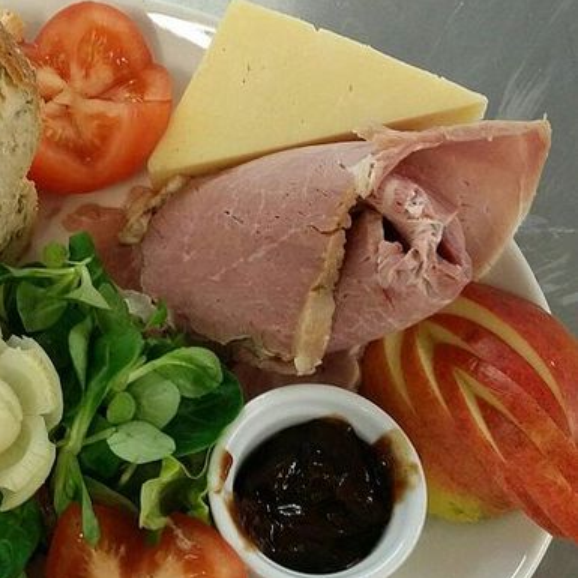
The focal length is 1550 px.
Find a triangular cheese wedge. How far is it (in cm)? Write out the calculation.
Position in the image: (295, 95)
Edge pixels: (177, 107), (484, 98)
Apparent size = √((484 - 177)² + (107 - 98)²) = 307 px
Real size ≈ 9.6 cm
Depth = focal length × real size / apparent size = 1550 × 9.6 / 307 = 48.5 cm
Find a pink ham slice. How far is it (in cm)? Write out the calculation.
Position in the image: (304, 221)
Edge pixels: (144, 290), (541, 170)
Apparent size = √((541 - 144)² + (290 - 170)²) = 415 px
Real size ≈ 12.6 cm
Depth = focal length × real size / apparent size = 1550 × 12.6 / 415 = 47.1 cm
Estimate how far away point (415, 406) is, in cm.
47.6
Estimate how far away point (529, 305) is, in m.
0.49
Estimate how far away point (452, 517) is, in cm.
47.6
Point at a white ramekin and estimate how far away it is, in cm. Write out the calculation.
Position in the image: (304, 412)
Edge pixels: (245, 406), (394, 571)
Apparent size = √((394 - 245)² + (571 - 406)²) = 222 px
Real size ≈ 6.5 cm
Depth = focal length × real size / apparent size = 1550 × 6.5 / 222 = 45.4 cm
